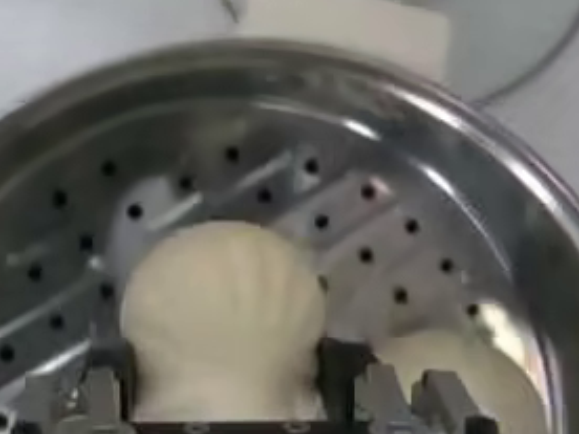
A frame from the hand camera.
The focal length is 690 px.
The spot at 527,227 and the spot at 38,30: which one is nearer to the camera?
a: the spot at 527,227
b: the spot at 38,30
Answer: a
which one closer to camera, the spot at 414,133 or the spot at 303,57?
a: the spot at 414,133
b: the spot at 303,57
Answer: b
In this picture, how far from the camera is the spot at 510,363?
a: 142.9 centimeters
b: 313.3 centimeters
c: 29.7 centimeters
d: 65.1 centimeters
Answer: c
Would the spot at 38,428 be more than 7 centimeters from the camera in this shot?
a: No
b: Yes
Answer: b
Depth of the spot at 22,206 from the viewer?
a: 27.8 centimeters
b: 15.4 centimeters
Answer: a
